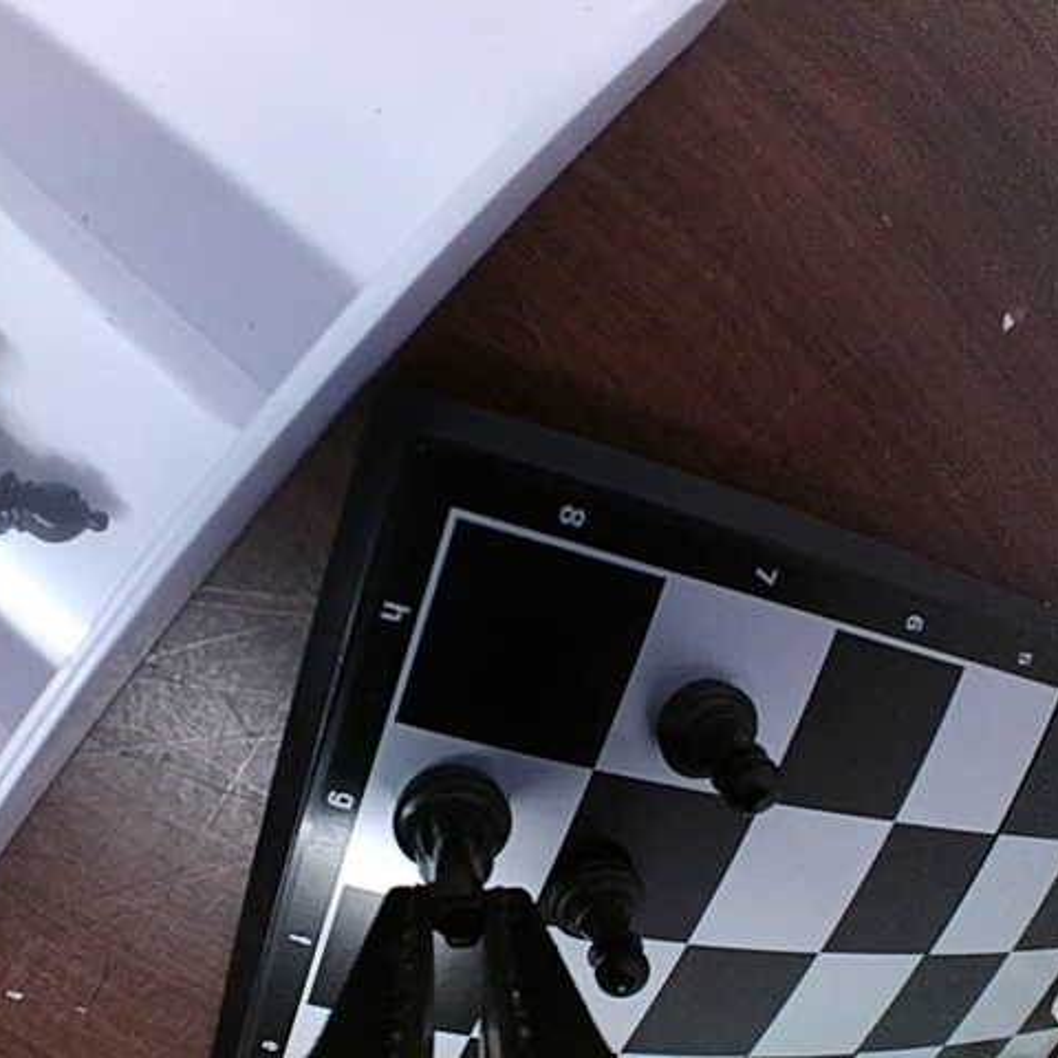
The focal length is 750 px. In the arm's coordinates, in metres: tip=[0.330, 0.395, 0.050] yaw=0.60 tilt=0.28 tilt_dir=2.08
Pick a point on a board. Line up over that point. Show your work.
Board: pixel (534, 583)
Going straight down, the gripper lands at: (457, 923)
Error right in the image ≈ 0.012 m
Error up in the image ≈ 0.044 m
Image right, in the arm's axes = (cos(yaw), sin(yaw)) = (cos(0.60), sin(0.60)) = (0.825, 0.565)
Image up, in the arm's axes = (-sin(yaw), cos(yaw)) = (-0.565, 0.825)
Move = error right × image right + error up × image up = 0.012 × (0.825, 0.565) + 0.044 × (-0.565, 0.825) = (-0.015, 0.043) m
New position = tip + move = (0.330, 0.395) + (-0.015, 0.043) = (0.315, 0.438) m
Length of the move = √((-0.015)² + 0.043²) = 0.046 m
Lined up before moving (within 0.02 m)? 0.046 ≥ 0.02, so no
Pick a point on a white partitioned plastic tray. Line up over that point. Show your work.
White partitioned plastic tray: pixel (221, 199)
Going straight down, the gripper lands at: (457, 923)
Error right in the image ≈ -0.034 m
Error up in the image ≈ 0.103 m
Image right, in the arm's axes = (cos(yaw), sin(yaw)) = (cos(0.60), sin(0.60)) = (0.825, 0.565)
Image up, in the arm's axes = (-sin(yaw), cos(yaw)) = (-0.565, 0.825)
Move = error right × image right + error up × image up = -0.034 × (0.825, 0.565) + 0.103 × (-0.565, 0.825) = (-0.086, 0.066) m
New position = tip + move = (0.330, 0.395) + (-0.086, 0.066) = (0.244, 0.461) m
Length of the move = √((-0.086)² + 0.066²) = 0.108 m
Lined up before moving (within 0.02 m)? 0.108 ≥ 0.02, so no
